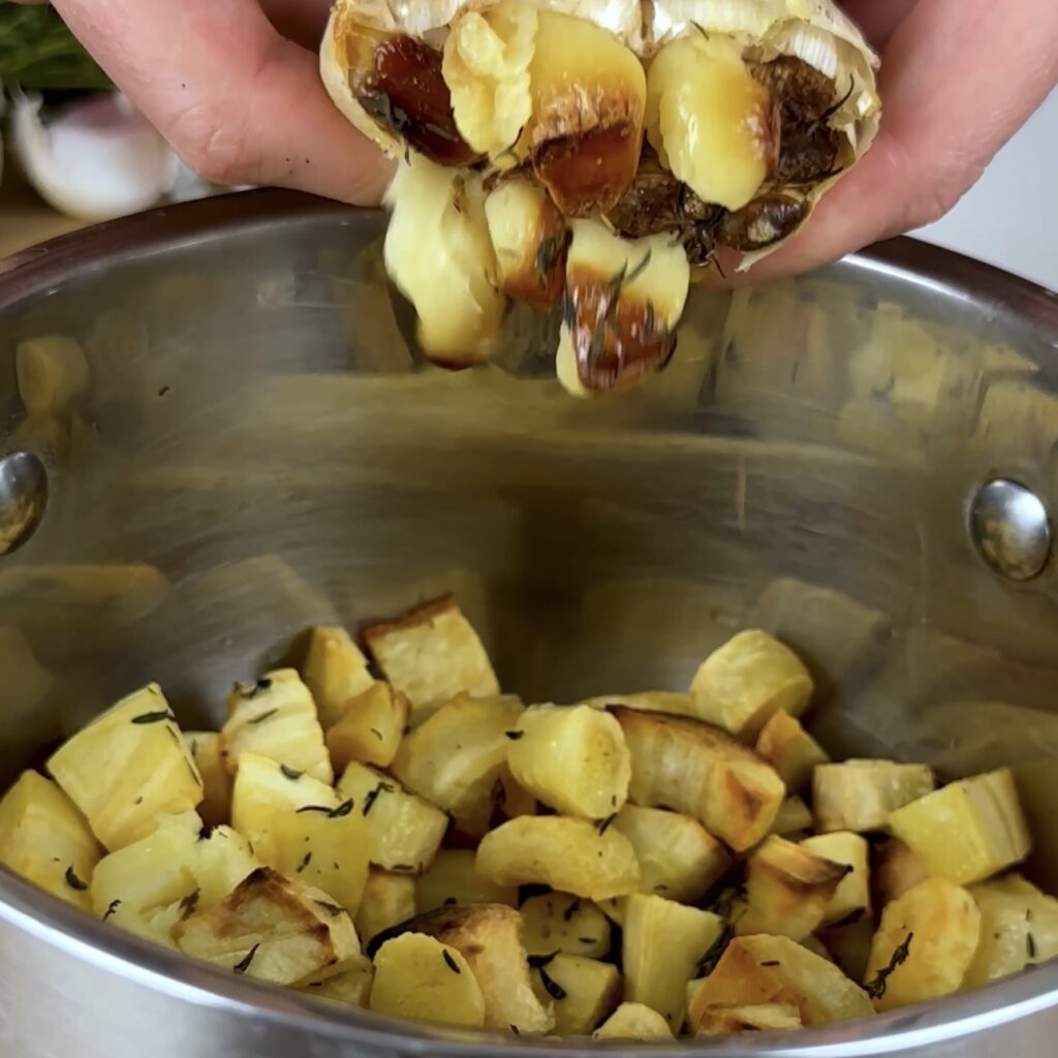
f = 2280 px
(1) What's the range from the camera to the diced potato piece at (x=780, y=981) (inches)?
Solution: 11.7
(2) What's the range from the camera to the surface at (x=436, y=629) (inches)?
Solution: 14.1
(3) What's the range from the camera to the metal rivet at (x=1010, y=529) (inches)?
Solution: 13.1
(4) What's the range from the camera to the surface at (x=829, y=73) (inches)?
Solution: 10.7
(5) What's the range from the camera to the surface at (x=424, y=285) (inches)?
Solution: 11.2
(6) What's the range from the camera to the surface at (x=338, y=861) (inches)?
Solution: 12.6
